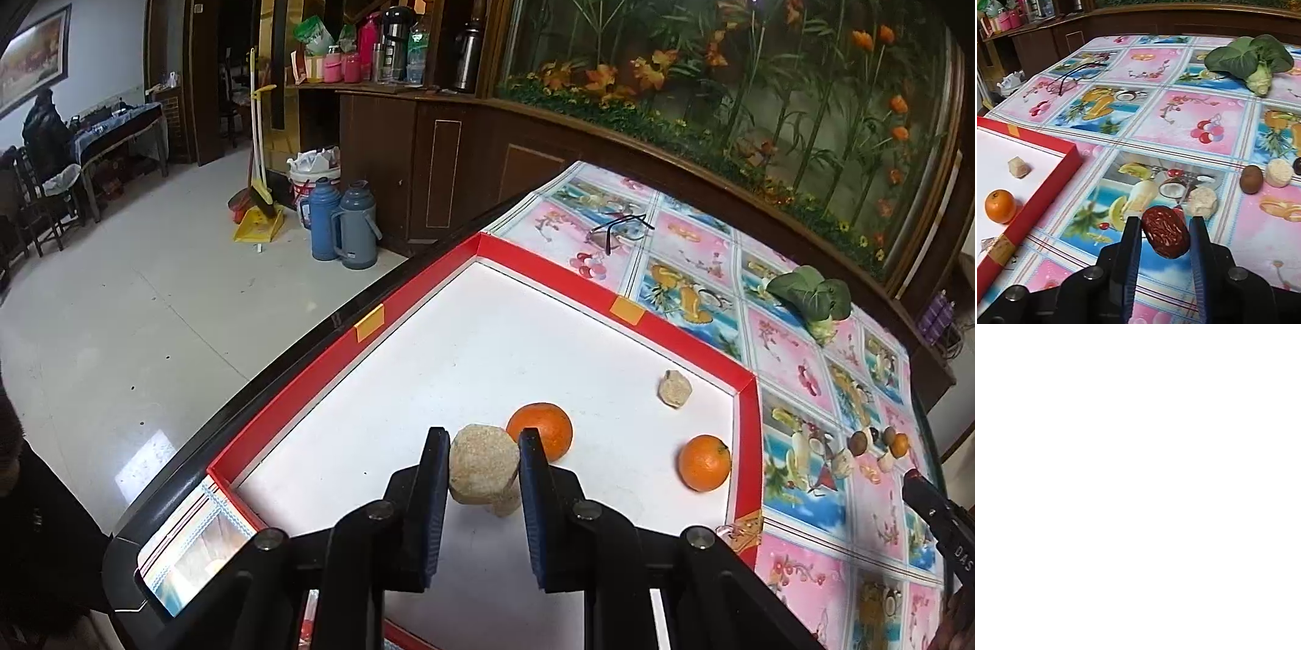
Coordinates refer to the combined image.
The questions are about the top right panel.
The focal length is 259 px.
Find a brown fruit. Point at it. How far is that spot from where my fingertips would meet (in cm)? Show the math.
Where the fingertips would meet: at (1165, 231), depth: about 12.9 cm
Brown fruit: at (1251, 179), depth: about 21.8 cm
Ahead = object depth - fingertip depth = 21.8 - 12.9 = 8.9 cm
Right of the fingertips: about 7.6 cm
Down from the fingertips: about -2.0 cm
Total distance = sqrt(ahead^2 + right^2 + down^2) = sqrt(8.9^2 + 7.6^2 + (-2.0)^2) = 11.9 cm
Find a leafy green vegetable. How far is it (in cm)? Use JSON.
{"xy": [1250, 60], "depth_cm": 33.9}
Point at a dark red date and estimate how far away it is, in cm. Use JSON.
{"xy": [1166, 231], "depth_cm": 11.3}
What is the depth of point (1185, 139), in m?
0.295
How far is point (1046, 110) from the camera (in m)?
0.390
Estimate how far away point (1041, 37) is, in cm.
128.3
